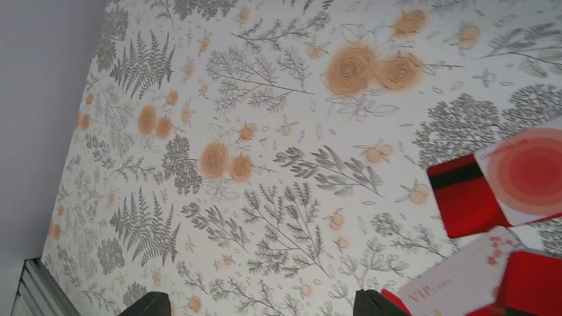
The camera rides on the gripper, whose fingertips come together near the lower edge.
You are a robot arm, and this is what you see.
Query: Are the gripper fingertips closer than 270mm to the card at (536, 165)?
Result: Yes
